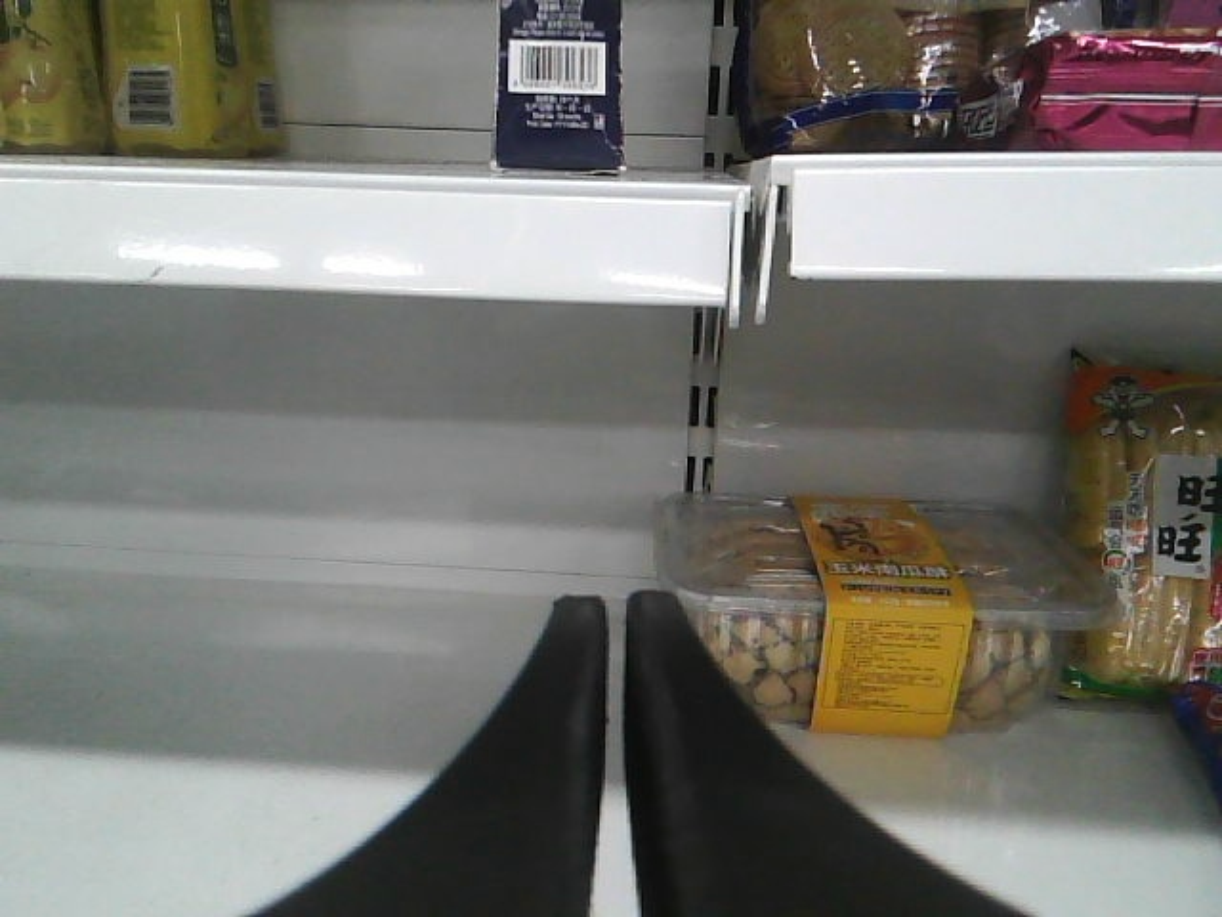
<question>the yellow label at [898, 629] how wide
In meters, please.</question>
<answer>Approx. 0.072 meters</answer>
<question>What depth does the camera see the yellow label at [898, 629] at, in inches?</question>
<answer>Approx. 18.8 inches</answer>
